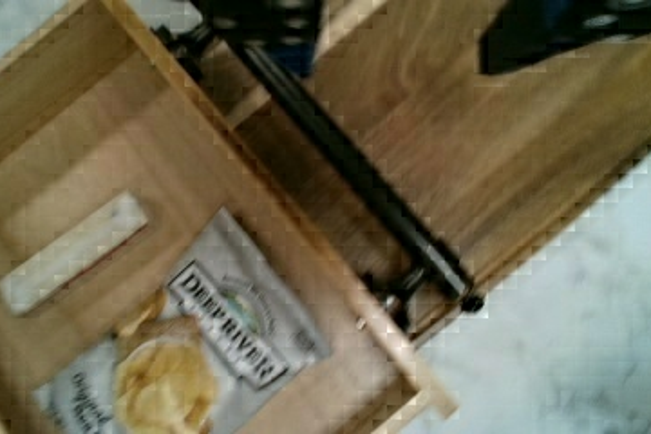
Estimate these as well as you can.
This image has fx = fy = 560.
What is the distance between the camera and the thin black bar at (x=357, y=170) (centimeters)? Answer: ~37 centimeters
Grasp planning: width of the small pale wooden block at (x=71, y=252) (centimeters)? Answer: ~3 centimeters
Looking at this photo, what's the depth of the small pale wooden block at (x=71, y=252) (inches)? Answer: ~16 inches
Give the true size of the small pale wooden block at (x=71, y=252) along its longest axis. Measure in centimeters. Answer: ~12 centimeters
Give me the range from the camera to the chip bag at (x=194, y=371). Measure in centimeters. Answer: ~38 centimeters
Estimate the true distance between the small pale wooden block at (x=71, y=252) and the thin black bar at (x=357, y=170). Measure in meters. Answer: ~0.21 meters
